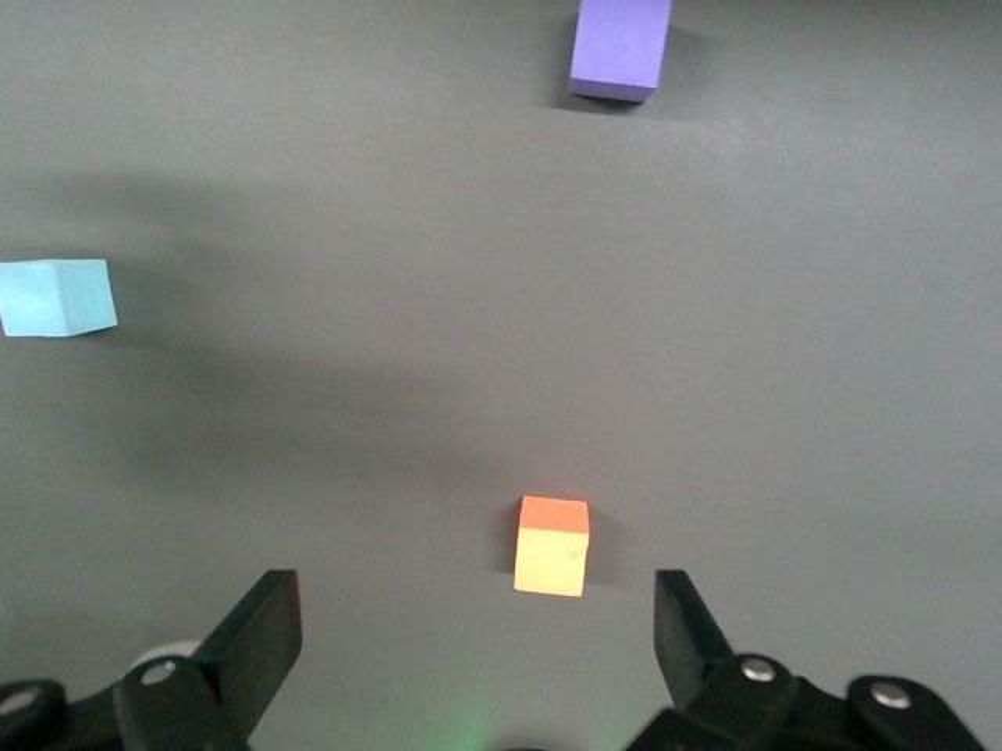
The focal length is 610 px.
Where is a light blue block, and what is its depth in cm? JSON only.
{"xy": [58, 298], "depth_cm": 50.3}
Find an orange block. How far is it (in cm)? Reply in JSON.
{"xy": [551, 548], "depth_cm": 52.2}
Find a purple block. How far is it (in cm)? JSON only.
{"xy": [620, 49], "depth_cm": 41.7}
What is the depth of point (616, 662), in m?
0.610
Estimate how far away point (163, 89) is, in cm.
50.5
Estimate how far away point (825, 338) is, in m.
0.512
